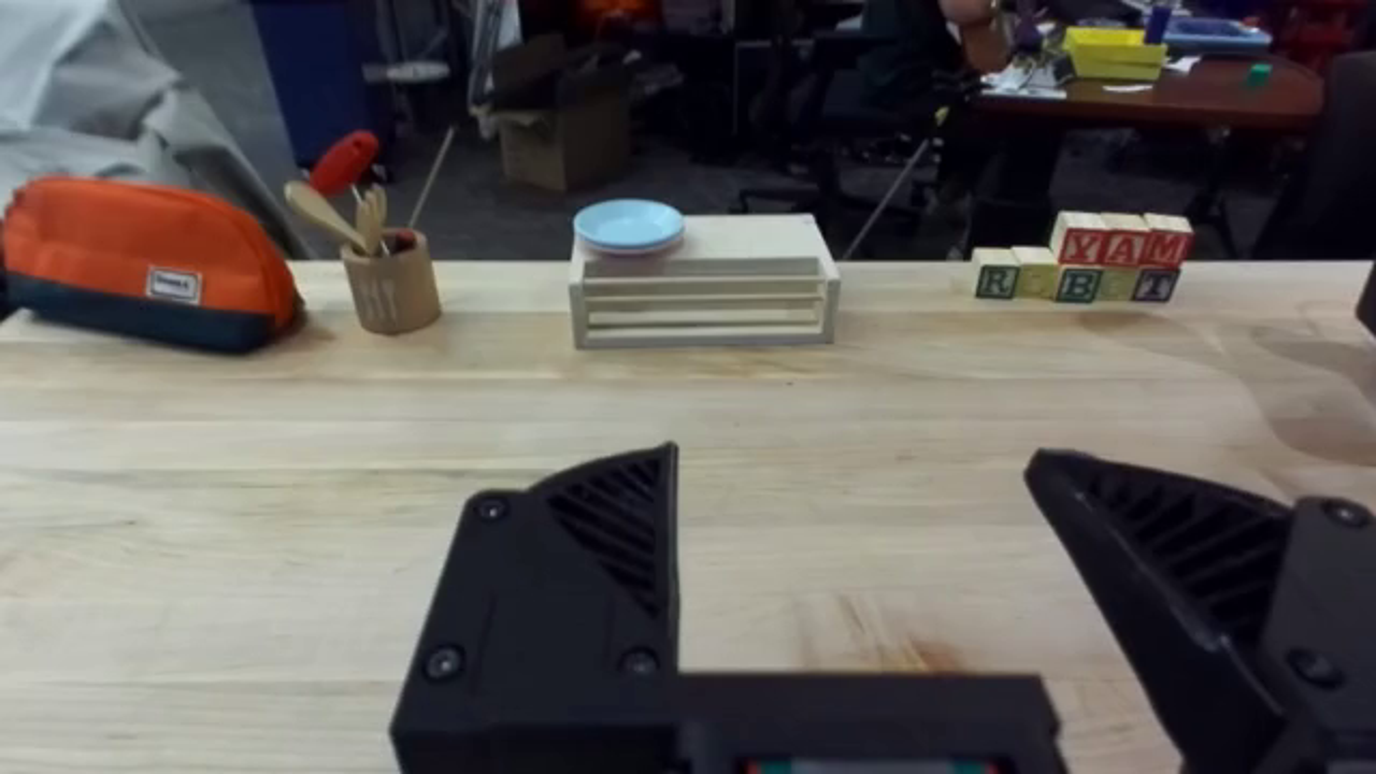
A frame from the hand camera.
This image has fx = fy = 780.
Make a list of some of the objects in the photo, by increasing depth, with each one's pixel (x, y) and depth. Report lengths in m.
1. orange pencil case: [162, 263]; 0.536 m
2. wooden spoon: [308, 203]; 0.536 m
3. white wooden crate: [751, 280]; 0.538 m
4. wooden utensil cup: [396, 293]; 0.555 m
5. red spatula: [340, 168]; 0.570 m
6. light blue plate: [611, 224]; 0.572 m
7. wooden letter block: [1127, 237]; 0.582 m
8. wooden letter block: [1170, 241]; 0.582 m
9. wooden letter block: [1078, 237]; 0.586 m
10. wooden letter block: [1037, 265]; 0.600 m
11. wooden letter block: [1153, 284]; 0.603 m
12. wooden letter block: [998, 269]; 0.603 m
13. wooden letter block: [1116, 284]; 0.604 m
14. wooden letter block: [1078, 284]; 0.604 m
15. black office chair: [1325, 209]; 1.401 m
16. yellow plastic bin: [1095, 52]; 1.556 m
17. black office chair: [807, 108]; 2.416 m
18. cardboard box: [562, 115]; 3.128 m

